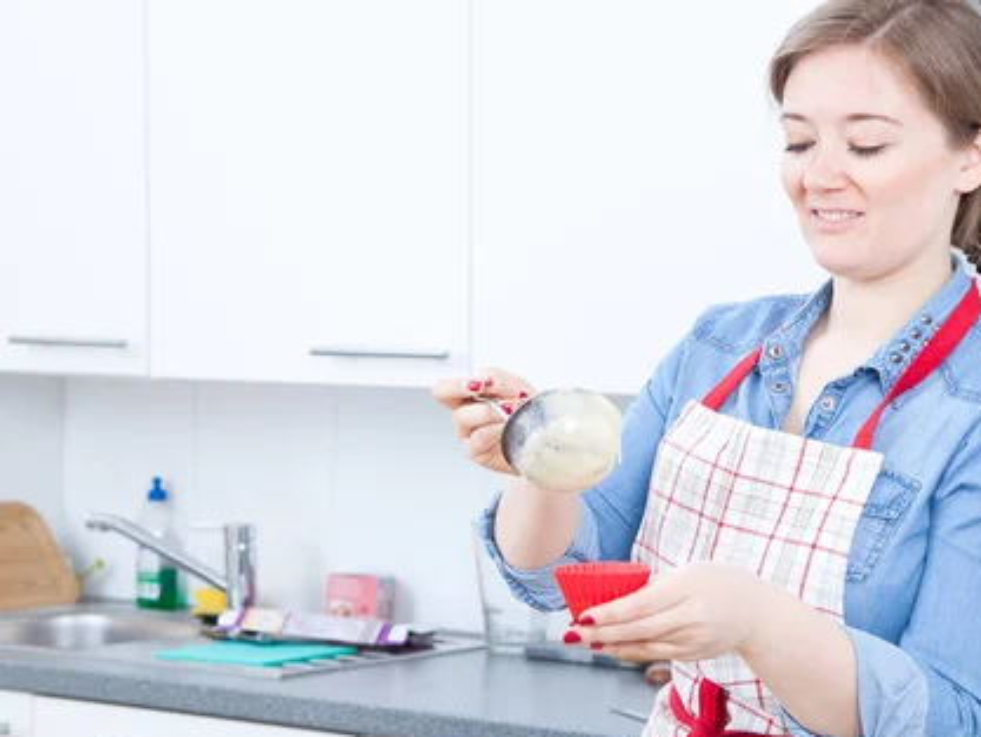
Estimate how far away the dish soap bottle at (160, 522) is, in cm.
489.2
